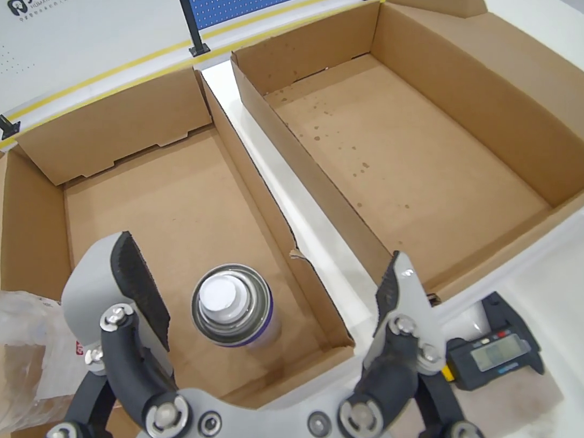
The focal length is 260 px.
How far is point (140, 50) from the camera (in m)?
1.717
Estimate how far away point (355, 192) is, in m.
0.268
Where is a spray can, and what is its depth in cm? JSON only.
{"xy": [232, 306], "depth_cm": 11.5}
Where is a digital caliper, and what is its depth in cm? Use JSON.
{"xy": [490, 354], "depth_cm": 18.0}
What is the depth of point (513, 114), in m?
0.238
